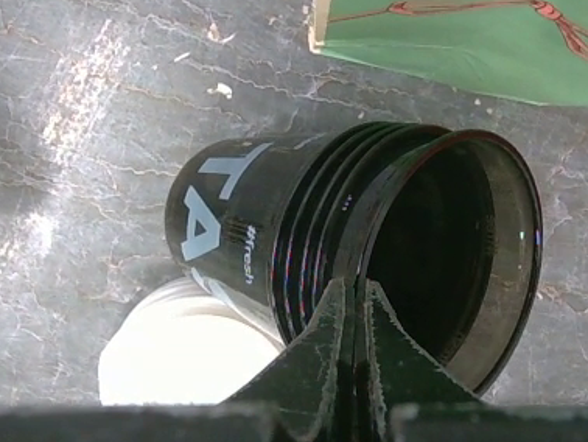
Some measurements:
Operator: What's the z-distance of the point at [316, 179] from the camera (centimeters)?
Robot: 17.2 centimeters
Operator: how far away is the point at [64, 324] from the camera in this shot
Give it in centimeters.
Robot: 30.3 centimeters
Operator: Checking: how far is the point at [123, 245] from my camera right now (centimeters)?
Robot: 29.5 centimeters
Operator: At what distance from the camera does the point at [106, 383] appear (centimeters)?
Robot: 28.0 centimeters
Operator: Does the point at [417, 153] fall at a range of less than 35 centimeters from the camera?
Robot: yes
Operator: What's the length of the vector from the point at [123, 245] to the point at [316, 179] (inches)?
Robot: 6.0 inches
